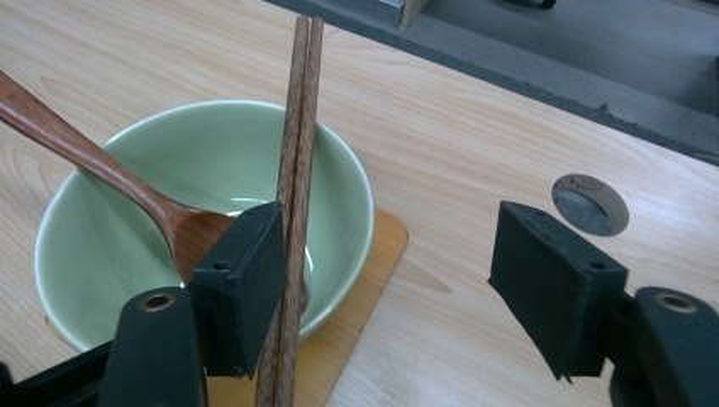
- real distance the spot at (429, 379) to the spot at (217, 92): 9 inches
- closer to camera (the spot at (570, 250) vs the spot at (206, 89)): The spot at (570, 250)
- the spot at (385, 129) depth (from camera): 10 inches
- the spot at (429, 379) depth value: 7 inches
